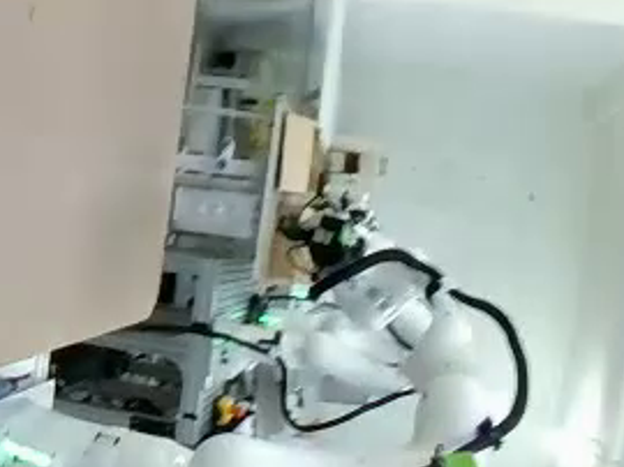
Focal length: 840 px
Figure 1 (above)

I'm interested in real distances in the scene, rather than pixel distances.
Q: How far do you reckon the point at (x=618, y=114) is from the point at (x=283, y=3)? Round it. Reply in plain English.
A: About 6ft, straight-line.
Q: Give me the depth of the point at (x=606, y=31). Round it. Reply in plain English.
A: It's about 13ft away.
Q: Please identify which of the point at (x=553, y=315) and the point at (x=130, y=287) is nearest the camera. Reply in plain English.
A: The point at (x=130, y=287), it seems.
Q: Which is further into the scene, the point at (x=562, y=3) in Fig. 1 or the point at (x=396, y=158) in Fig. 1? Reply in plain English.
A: The point at (x=396, y=158) in Fig. 1 is the more distant one.
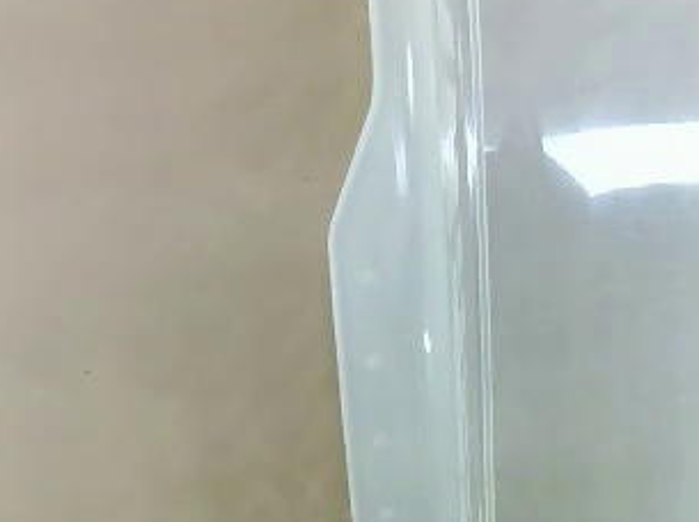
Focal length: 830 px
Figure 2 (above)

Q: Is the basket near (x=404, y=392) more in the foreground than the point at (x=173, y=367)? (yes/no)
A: yes
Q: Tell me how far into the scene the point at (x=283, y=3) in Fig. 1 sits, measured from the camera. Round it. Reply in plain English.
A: It's roughly 14ft from the lens.
